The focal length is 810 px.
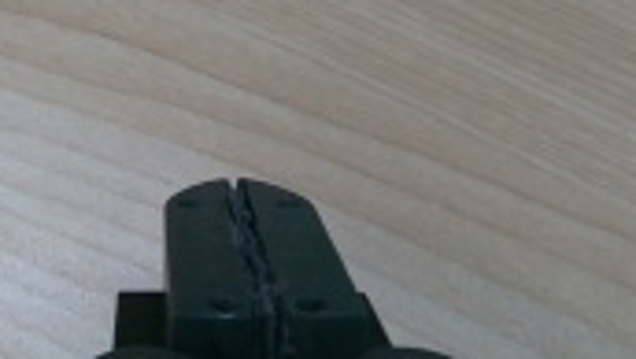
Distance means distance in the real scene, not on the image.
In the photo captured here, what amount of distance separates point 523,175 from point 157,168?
0.06 meters

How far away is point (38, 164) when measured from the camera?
0.14 m

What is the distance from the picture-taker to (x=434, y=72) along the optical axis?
15.4 cm

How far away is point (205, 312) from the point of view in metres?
0.08

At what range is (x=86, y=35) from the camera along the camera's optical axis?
14.9 centimetres

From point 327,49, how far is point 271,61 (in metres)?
0.01

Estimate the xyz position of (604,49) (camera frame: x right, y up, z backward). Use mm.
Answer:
(52, 24, -161)

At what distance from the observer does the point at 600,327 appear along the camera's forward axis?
5.35 inches

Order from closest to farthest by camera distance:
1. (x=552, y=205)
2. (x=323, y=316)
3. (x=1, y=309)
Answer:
(x=323, y=316) → (x=1, y=309) → (x=552, y=205)

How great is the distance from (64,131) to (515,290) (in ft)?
0.27

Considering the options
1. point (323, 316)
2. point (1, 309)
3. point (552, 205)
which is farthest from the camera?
point (552, 205)

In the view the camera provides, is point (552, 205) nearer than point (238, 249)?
No

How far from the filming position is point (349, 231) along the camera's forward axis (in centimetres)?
13.8

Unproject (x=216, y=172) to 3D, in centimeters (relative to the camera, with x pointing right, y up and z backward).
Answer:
(-1.8, 0.1, -13.9)

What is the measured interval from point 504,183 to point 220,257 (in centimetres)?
7.3

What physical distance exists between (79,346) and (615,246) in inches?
3.50

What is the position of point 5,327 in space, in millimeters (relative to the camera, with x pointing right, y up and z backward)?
(-50, -24, -122)

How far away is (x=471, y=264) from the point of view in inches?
5.43

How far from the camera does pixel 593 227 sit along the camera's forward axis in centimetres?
14.4

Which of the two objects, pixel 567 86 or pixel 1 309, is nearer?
pixel 1 309

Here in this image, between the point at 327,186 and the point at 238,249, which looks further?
the point at 327,186

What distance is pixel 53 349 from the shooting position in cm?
12.1

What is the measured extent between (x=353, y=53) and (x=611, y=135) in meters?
0.05
